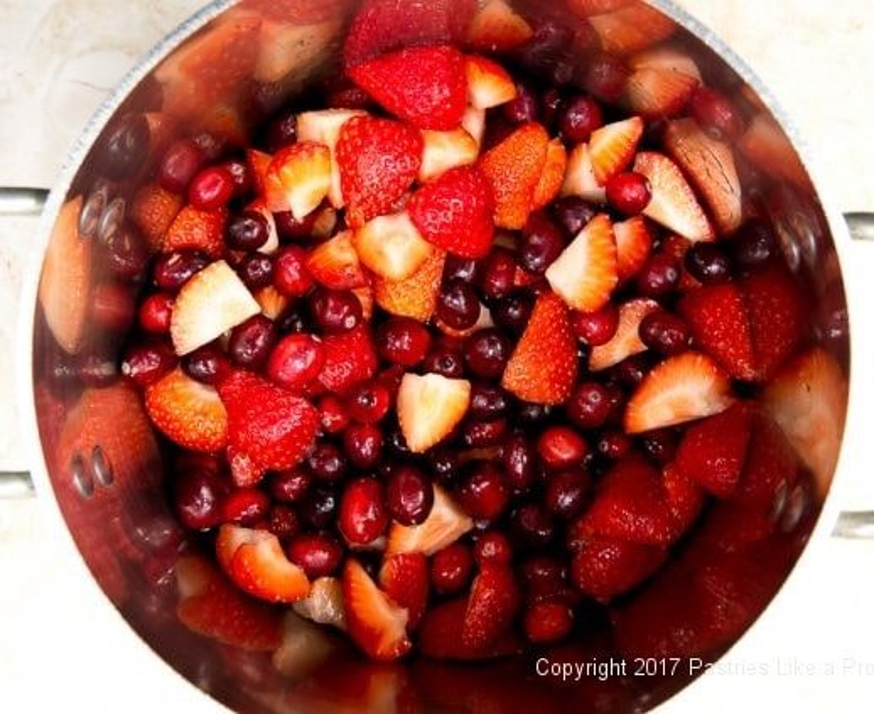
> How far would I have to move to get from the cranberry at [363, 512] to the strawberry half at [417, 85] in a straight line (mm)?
114 mm.
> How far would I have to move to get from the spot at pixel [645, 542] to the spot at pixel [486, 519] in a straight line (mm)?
44 mm.
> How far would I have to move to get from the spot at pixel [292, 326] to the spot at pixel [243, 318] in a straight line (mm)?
15 mm.
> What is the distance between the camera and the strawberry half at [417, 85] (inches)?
18.6 in.
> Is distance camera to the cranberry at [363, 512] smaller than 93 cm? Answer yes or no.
Yes.
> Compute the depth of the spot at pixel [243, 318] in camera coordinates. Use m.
0.489 m.
